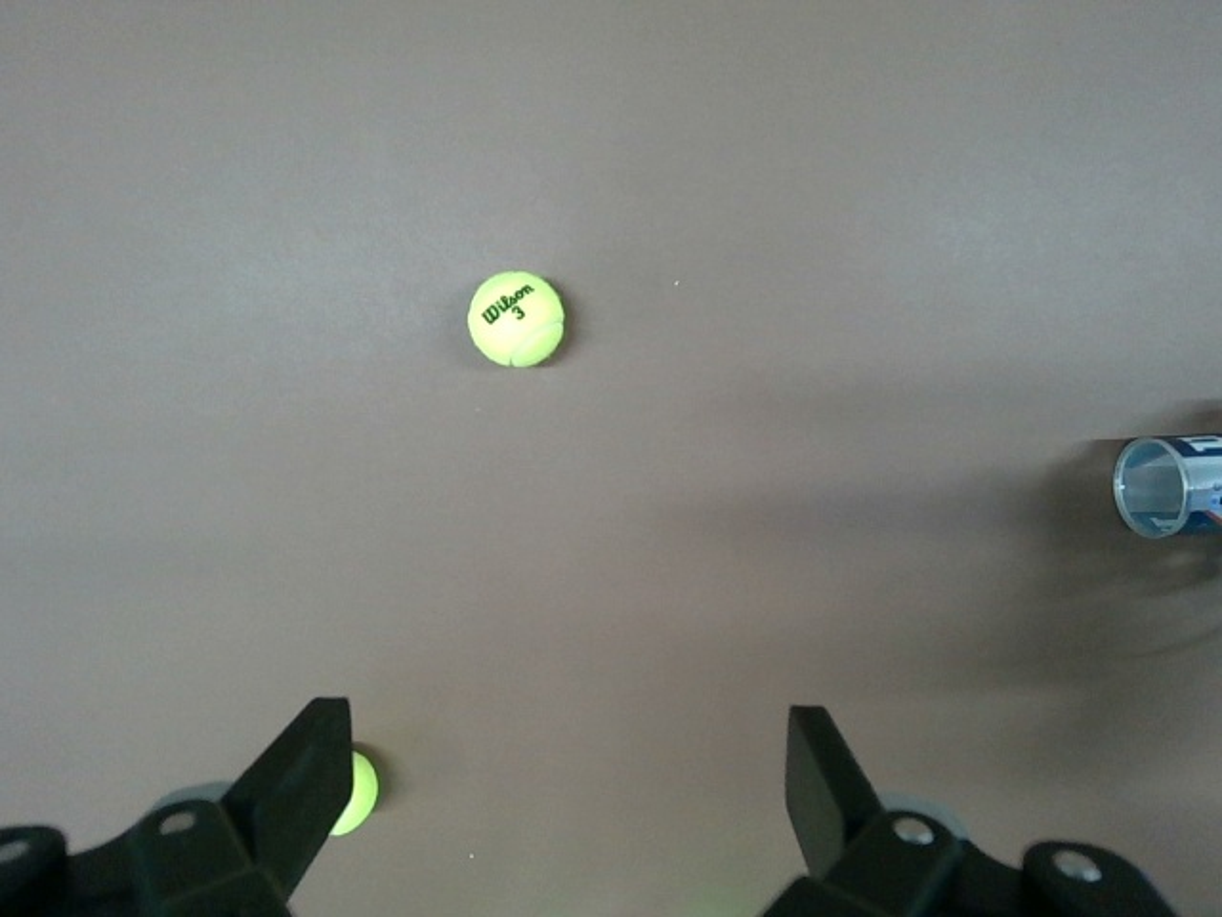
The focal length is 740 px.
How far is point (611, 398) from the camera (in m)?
0.583
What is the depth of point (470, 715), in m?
0.635
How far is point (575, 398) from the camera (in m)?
0.584
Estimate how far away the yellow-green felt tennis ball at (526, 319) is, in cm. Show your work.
Actual size: about 6.7 cm
Endpoints: (468, 319), (564, 319)
Size in the image = 564 - 468 = 96 px
Depth = focal length * actual size / size in the image = 740 * 6.7 / 96 = 51.6 cm
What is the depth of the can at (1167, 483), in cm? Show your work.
Actual size: about 7.3 cm
Endpoints: (1167, 438), (1167, 535)
Size in the image = 535 - 438 = 97 px
Depth = focal length * actual size / size in the image = 740 * 7.3 / 97 = 55.7 cm
